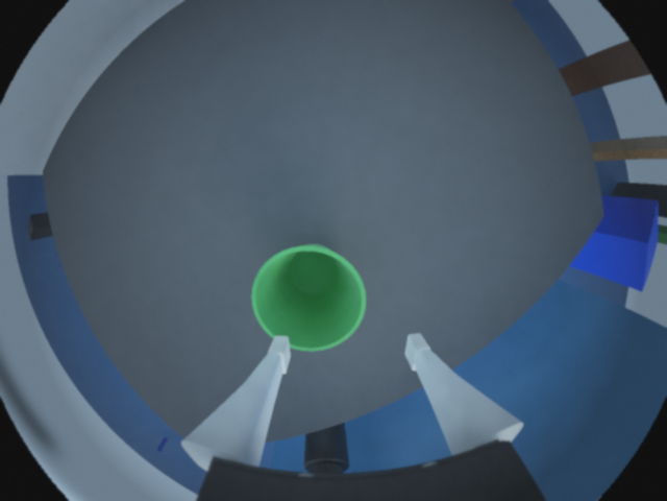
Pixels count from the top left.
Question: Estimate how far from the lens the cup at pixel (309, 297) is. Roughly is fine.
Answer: ~23 centimeters

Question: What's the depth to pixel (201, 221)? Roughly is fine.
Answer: ~22 centimeters

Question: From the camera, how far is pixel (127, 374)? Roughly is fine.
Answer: ~26 centimeters

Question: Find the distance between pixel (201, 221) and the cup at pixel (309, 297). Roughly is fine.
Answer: ~15 centimeters

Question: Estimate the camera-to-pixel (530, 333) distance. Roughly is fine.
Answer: ~44 centimeters

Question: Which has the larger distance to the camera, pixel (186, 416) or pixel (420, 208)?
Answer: pixel (186, 416)

